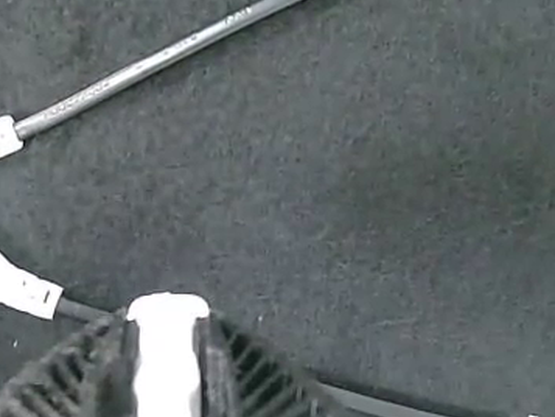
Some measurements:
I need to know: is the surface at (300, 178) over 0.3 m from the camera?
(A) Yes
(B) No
B
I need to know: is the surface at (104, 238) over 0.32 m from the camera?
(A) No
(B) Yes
A
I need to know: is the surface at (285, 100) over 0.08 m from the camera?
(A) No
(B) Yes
B
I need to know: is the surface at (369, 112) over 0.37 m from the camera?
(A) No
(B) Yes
A
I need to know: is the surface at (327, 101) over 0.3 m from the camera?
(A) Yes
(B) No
B
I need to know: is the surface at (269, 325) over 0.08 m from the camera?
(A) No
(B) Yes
B
